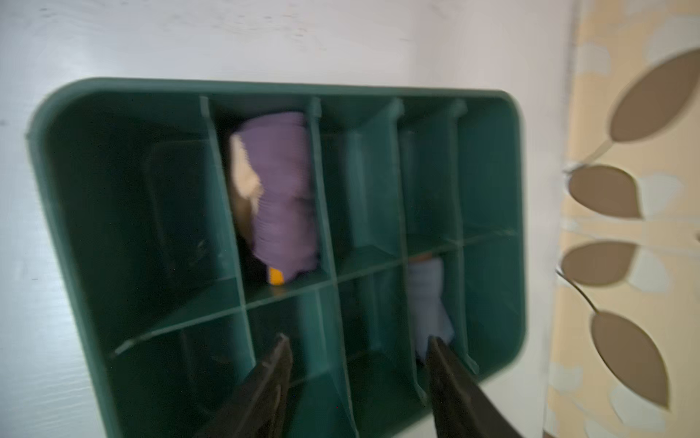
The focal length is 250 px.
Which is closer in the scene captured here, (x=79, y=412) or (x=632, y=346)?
(x=79, y=412)

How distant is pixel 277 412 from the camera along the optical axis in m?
0.065

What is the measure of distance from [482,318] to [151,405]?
0.919 ft

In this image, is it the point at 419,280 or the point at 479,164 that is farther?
the point at 479,164

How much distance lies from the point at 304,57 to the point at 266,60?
0.033 metres

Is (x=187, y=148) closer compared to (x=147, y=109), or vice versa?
(x=147, y=109)

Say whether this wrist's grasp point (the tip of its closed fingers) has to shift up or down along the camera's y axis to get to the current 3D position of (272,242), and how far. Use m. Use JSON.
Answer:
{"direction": "up", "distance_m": 0.033}

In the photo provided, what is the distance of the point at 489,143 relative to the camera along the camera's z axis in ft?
0.775

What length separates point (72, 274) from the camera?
0.325ft

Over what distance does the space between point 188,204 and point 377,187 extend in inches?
6.01

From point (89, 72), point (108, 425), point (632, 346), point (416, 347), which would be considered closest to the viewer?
point (108, 425)

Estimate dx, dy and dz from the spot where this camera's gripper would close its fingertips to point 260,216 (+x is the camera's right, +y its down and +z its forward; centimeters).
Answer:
(-6.1, -4.8, 6.1)

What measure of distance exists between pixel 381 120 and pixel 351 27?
0.113 meters

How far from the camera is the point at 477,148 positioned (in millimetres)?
245

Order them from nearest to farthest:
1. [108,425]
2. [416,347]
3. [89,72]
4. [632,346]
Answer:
[108,425]
[89,72]
[416,347]
[632,346]

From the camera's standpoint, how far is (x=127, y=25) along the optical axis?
170 millimetres

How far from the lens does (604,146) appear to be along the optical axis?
14.89 inches

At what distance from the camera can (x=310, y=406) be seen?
214 mm

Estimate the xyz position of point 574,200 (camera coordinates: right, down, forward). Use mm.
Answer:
(362, -19, 412)

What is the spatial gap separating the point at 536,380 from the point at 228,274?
49.6 cm

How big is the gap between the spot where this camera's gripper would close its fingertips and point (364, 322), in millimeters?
174

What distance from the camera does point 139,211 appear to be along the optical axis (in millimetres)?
160

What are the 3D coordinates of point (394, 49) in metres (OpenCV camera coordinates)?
(0.038, -0.159, 0.255)

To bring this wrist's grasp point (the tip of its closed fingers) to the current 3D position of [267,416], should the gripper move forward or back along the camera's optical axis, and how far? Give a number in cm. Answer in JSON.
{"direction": "back", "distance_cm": 3.3}

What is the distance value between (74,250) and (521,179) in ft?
0.960

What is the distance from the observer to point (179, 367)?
0.607ft

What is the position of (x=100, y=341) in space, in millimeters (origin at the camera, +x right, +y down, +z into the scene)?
(-113, 53, 108)
